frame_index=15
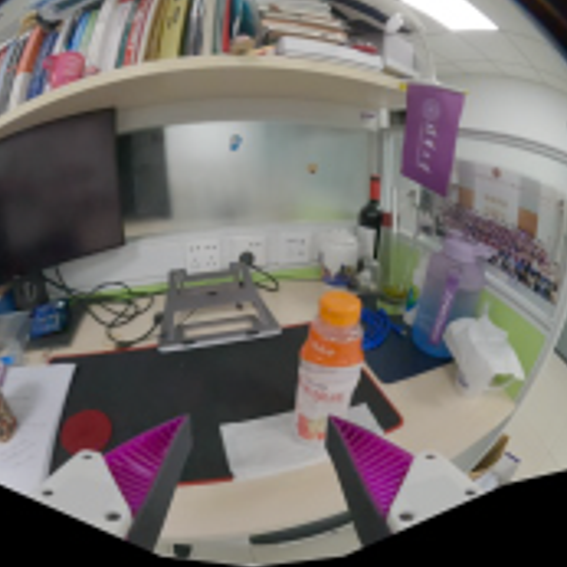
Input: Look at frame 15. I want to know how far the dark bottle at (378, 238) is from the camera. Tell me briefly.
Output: 713 millimeters, roughly.
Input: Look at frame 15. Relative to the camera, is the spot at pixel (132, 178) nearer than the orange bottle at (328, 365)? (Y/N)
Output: N
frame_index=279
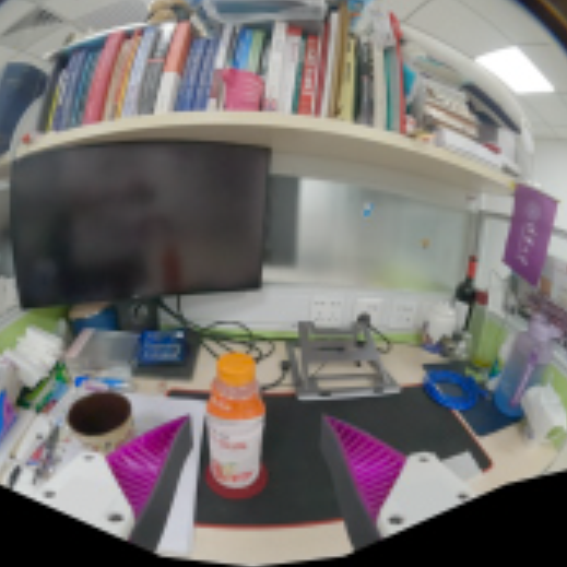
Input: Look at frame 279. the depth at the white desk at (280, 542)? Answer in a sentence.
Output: The camera is 230 millimeters from the white desk at (280, 542).
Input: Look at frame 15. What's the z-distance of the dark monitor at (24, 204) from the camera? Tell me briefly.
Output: Estimated at 384 millimeters.
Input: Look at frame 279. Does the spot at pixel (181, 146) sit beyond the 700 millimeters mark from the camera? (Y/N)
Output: N
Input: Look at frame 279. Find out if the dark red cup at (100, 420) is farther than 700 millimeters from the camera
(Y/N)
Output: N
